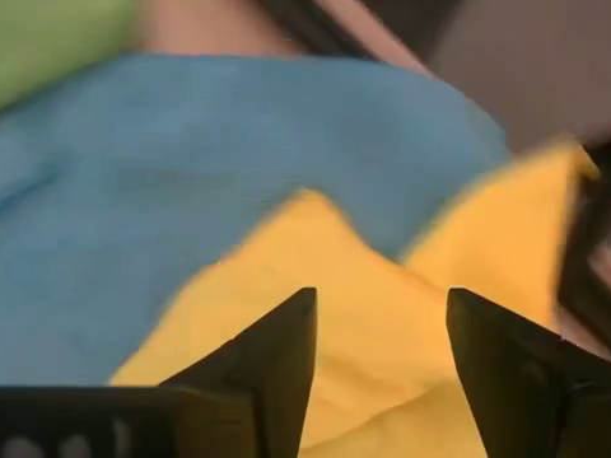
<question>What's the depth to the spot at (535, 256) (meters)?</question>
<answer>About 0.184 m from the camera.</answer>
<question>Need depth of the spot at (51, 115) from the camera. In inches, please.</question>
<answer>It's roughly 8.8 in from the lens.</answer>
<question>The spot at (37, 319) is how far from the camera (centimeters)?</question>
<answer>About 21.4 cm from the camera.</answer>
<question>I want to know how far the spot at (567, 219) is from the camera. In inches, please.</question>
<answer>About 7.3 in from the camera.</answer>
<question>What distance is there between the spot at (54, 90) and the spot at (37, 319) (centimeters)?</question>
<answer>11.6 cm or so.</answer>
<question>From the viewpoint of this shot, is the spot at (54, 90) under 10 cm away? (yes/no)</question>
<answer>no</answer>
